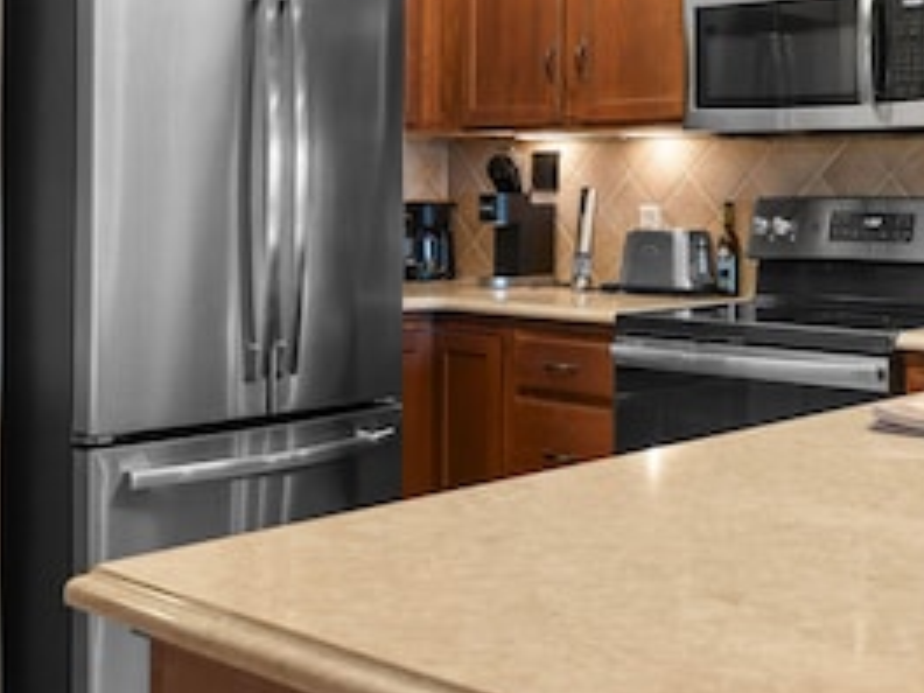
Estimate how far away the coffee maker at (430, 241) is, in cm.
477.7
